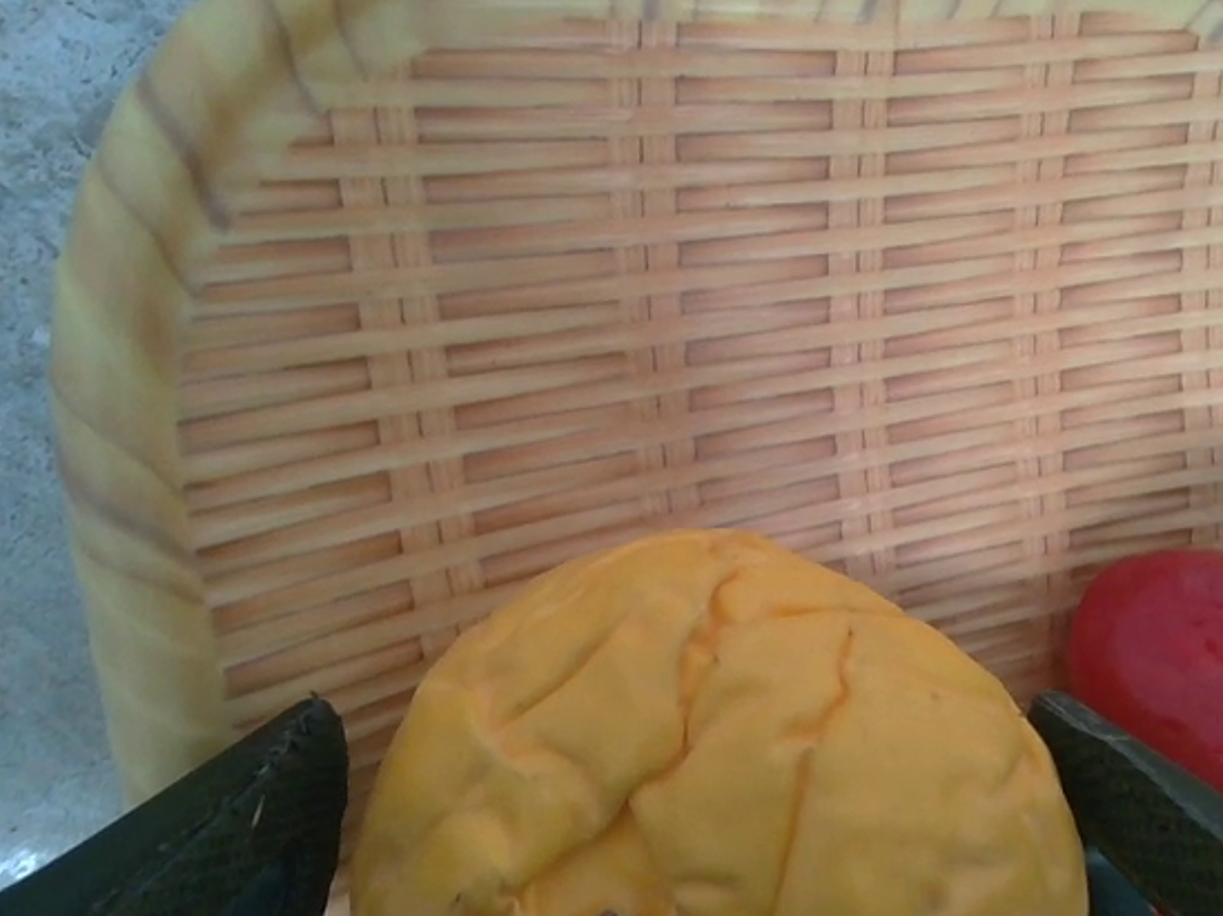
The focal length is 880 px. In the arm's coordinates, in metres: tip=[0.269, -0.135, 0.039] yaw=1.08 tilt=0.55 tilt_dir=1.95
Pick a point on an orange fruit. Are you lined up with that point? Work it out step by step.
Orange fruit: at (716, 774)
Going straight down, the gripper lands at: (680, 743)
Gap right in the image ≈ -0.006 m (as if seen from straight overhead; perspective puts the point's pixel right of the landing spot)
Gap up in the image ≈ 0.007 m (as if seen from straight overhead; perspective puts the point's pixel below the landing spot)
Image right, in the arm's axes = (cos(yaw), sin(yaw)) = (cos(1.08), sin(1.08)) = (0.471, 0.882)
Image up, in the arm's axes = (-sin(yaw), cos(yaw)) = (-0.882, 0.471)
Move = gap right × image right + gap up × image up = -0.006 × (0.471, 0.882) + 0.007 × (-0.882, 0.471) = (-0.009, -0.002) m
New position = tip + move = (0.269, -0.135) + (-0.009, -0.002) = (0.260, -0.137) m
Distance to move = √((-0.009)² + (-0.002)²) = 0.009 m
Lined up (within 0.02 m)? 0.009 < 0.02, so yes
